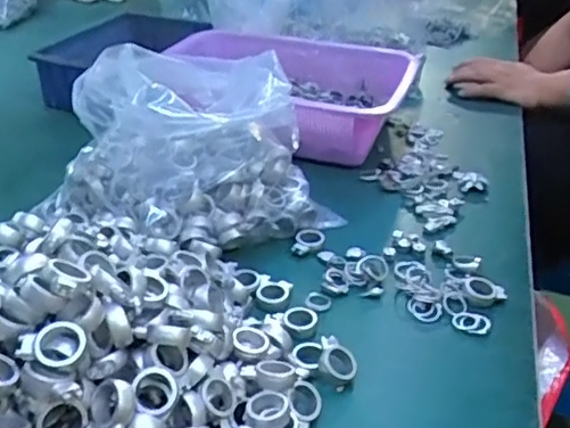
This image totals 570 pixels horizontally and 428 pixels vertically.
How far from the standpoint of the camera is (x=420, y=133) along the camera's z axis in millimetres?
754

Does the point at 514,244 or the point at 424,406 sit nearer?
the point at 424,406

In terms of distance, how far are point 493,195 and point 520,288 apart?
0.145 m

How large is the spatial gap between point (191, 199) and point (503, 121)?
16.74 inches

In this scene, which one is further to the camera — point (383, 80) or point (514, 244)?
point (383, 80)

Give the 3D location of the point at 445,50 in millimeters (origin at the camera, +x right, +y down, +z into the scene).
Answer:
(231, -235, 936)

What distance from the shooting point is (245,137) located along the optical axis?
57.5 centimetres

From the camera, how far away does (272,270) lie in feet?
1.772

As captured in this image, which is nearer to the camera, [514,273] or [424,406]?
[424,406]

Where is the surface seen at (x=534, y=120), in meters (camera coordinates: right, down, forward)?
(0.321, -0.121, 0.836)

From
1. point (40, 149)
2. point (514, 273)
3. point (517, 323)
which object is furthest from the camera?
point (40, 149)

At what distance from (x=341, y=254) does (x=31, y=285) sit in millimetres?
283

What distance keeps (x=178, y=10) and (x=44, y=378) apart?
0.789 meters

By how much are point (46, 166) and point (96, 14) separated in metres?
0.619

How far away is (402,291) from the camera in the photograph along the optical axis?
52.2 cm

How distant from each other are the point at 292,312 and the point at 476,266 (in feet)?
0.538

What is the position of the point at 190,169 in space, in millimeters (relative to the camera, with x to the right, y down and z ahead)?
(-83, -39, 571)

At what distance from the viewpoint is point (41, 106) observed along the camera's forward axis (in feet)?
2.756

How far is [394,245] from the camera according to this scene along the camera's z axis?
570mm

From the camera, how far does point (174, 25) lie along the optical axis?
0.946 m

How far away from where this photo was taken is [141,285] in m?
0.396

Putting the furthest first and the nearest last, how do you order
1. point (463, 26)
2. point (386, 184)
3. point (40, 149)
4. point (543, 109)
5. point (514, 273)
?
point (463, 26) → point (543, 109) → point (40, 149) → point (386, 184) → point (514, 273)

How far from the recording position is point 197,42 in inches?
33.08
